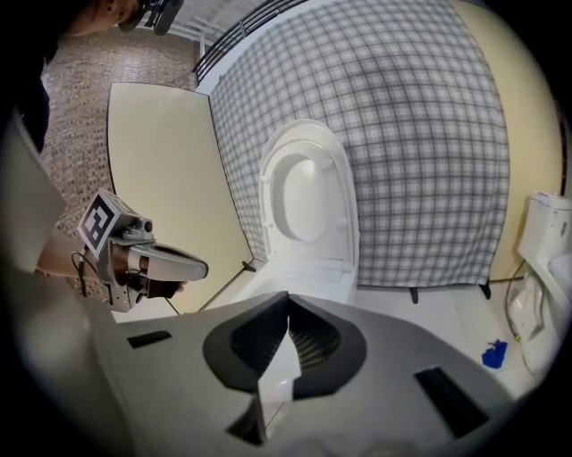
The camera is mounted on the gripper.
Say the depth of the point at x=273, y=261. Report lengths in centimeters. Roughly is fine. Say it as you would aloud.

Fifty-eight centimetres

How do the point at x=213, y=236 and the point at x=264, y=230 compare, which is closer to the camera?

The point at x=264, y=230

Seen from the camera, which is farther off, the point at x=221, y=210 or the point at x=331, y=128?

The point at x=221, y=210

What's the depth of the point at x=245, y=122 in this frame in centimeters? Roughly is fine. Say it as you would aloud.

Seventy-five centimetres

